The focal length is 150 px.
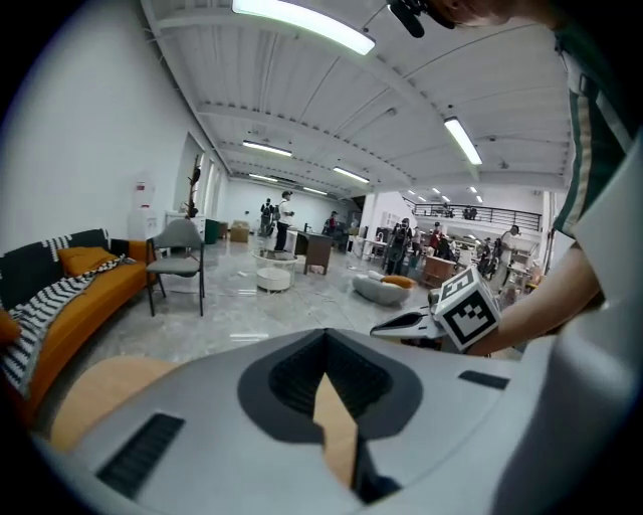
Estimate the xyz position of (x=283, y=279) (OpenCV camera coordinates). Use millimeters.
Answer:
(-498, 304, 1896)

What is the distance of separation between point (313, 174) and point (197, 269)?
5342mm

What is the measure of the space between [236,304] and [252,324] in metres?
0.377

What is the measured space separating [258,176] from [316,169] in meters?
2.259

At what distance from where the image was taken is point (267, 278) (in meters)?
1.777

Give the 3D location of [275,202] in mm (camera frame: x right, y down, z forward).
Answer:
(-1851, -2087, 5669)

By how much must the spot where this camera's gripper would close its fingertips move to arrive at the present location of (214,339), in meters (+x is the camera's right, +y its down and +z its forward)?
(-0.816, 0.576, 0.797)

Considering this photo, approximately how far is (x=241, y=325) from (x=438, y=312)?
1.405 m

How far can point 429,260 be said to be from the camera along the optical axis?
327.5 cm

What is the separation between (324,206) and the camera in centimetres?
575.9

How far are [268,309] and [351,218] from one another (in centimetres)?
512.7

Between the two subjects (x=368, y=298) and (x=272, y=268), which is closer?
(x=272, y=268)

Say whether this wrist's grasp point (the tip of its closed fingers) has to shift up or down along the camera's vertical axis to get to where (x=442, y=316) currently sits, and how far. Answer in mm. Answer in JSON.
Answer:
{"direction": "down", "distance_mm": 21}

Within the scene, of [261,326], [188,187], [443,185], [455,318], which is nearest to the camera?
[455,318]

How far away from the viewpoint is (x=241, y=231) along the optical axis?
4700mm

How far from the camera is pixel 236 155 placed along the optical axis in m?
4.140

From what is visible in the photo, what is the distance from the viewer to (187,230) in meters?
1.186

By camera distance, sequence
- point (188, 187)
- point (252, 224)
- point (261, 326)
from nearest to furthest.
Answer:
point (261, 326) < point (188, 187) < point (252, 224)

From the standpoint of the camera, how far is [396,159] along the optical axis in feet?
10.298

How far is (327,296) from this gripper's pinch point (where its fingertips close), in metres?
2.031

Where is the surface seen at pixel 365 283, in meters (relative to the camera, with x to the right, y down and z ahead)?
(0.612, 0.399, 2.119)

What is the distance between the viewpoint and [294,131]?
2.478m

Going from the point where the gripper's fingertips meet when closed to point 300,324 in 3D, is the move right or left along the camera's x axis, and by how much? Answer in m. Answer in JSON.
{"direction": "left", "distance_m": 0.214}

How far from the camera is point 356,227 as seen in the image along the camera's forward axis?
5.801 meters

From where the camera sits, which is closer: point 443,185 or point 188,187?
point 188,187

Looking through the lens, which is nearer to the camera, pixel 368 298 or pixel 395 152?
pixel 368 298

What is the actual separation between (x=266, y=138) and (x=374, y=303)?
14.268ft
